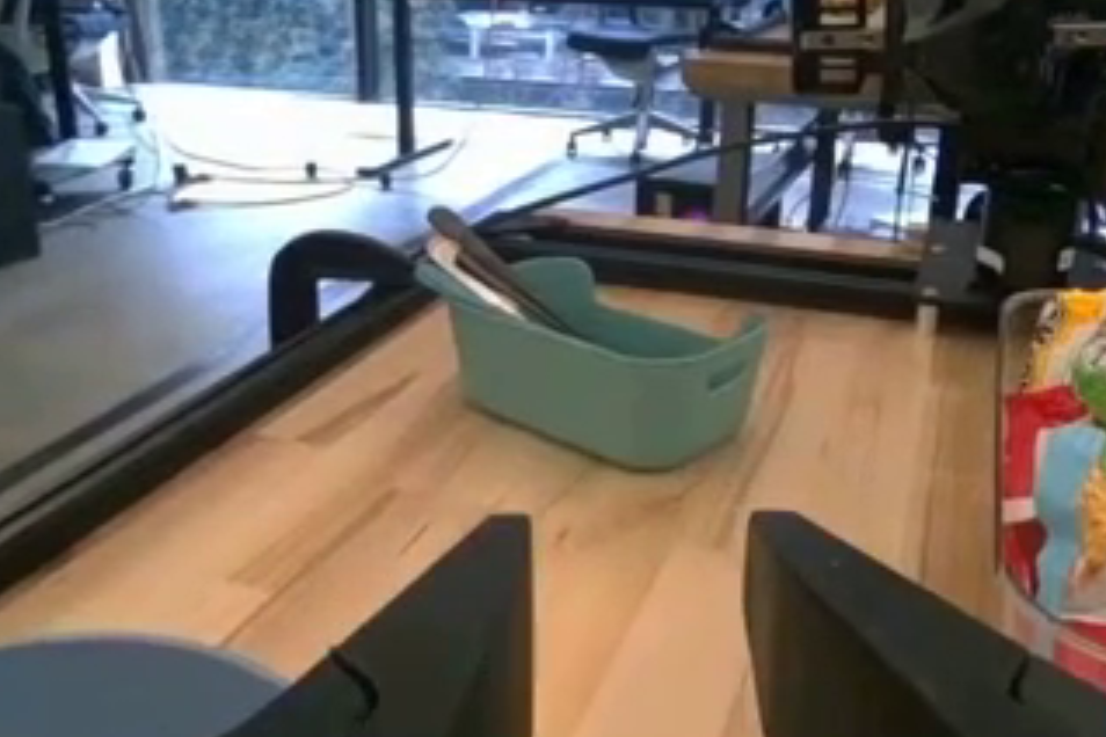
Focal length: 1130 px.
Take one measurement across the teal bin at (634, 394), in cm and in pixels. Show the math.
Real span ≈ 15.1 cm
Edges: (452, 316), (747, 409)
Span in the image = √((747 - 452)² + (409 - 316)²) = 309 px
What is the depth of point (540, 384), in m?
0.536
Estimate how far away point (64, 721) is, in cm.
27.5
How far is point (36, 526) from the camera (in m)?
0.439
